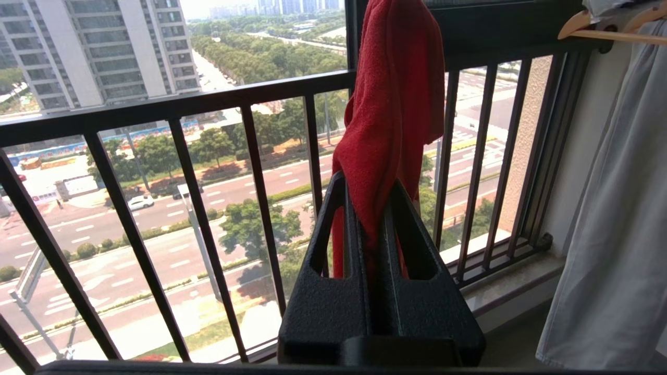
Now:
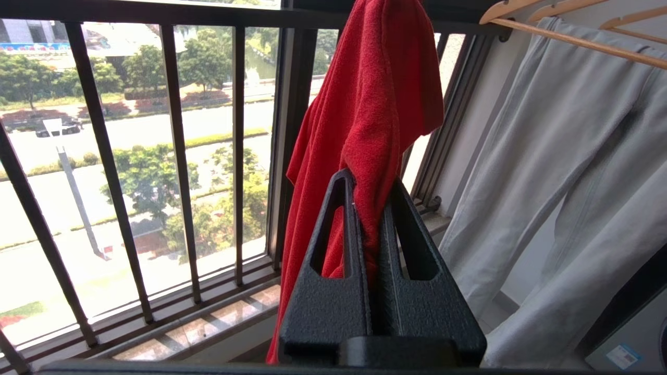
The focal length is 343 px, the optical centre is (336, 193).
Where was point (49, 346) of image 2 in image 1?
out of view
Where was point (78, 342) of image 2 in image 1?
out of view
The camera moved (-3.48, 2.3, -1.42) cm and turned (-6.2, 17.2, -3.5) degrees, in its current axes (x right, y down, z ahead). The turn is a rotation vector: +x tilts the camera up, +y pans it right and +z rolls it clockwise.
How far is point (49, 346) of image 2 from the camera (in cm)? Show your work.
In image 1: out of view, so can't triangulate
Depth by eye ~ 85.4 cm
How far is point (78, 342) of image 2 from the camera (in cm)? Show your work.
In image 1: out of view, so can't triangulate
Depth by eye ~ 88.9 cm
